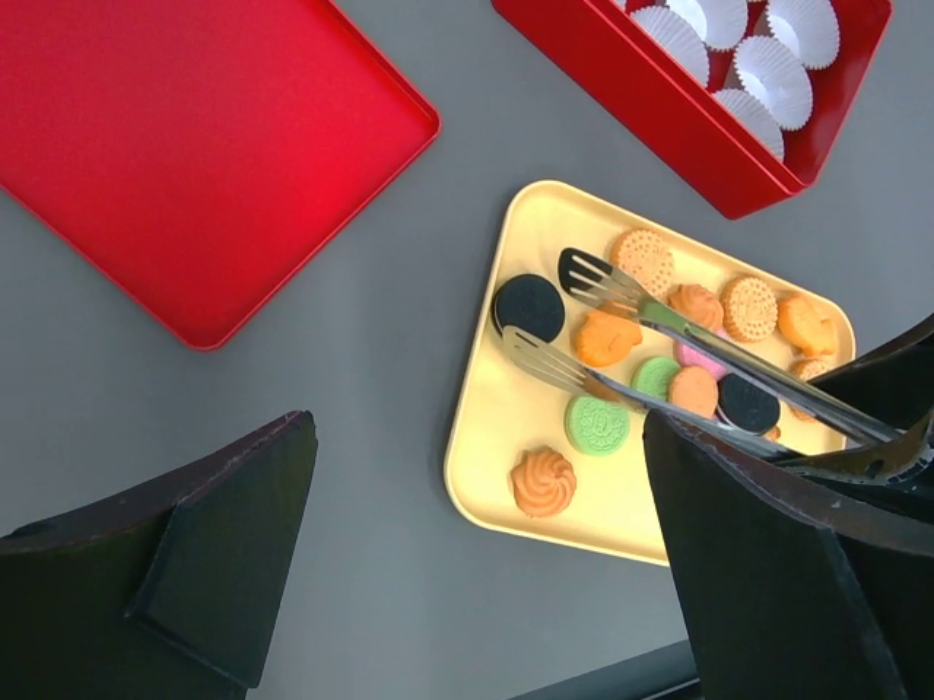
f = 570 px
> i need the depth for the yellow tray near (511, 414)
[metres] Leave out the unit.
0.351
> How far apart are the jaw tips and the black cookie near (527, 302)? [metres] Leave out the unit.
0.208
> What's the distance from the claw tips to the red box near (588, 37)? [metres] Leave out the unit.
0.310
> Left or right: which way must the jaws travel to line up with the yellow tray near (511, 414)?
right
